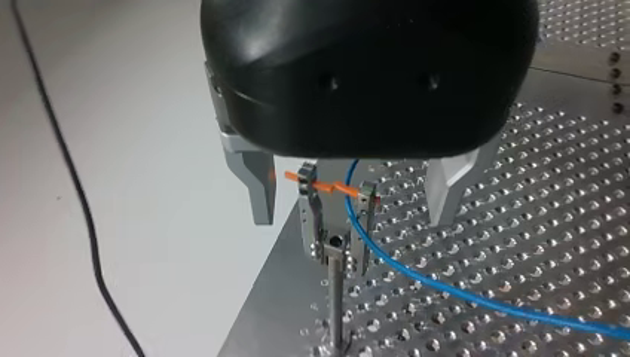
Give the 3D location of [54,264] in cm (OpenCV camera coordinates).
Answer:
(-21.8, 5.9, 37.2)

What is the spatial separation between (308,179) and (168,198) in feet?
0.846

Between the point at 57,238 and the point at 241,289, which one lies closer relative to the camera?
the point at 241,289

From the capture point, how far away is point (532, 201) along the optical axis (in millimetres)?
376

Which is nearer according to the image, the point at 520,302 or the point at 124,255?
the point at 520,302

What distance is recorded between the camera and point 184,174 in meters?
0.421

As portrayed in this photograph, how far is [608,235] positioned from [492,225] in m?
0.088

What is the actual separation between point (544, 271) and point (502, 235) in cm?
3.9

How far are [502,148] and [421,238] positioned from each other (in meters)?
0.133

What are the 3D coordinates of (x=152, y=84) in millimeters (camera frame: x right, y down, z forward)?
(-192, -124, 519)

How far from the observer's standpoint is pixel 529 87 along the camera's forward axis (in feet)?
1.549

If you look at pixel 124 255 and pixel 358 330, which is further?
pixel 124 255

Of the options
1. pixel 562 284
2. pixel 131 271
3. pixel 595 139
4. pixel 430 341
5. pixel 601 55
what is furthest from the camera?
pixel 601 55

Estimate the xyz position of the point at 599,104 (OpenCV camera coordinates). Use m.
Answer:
(0.278, -0.087, 0.450)

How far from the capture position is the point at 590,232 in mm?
354

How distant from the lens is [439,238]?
355 mm

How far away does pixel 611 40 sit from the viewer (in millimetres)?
522

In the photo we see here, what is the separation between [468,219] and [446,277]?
0.060 metres

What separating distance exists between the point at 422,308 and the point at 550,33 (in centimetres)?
40.0

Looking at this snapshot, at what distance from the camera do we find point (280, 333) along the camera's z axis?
310mm

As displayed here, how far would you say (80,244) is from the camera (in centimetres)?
38.2

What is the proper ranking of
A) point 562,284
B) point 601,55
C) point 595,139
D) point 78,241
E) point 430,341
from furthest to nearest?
point 601,55 → point 595,139 → point 78,241 → point 562,284 → point 430,341

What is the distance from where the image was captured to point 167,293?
1.113 ft
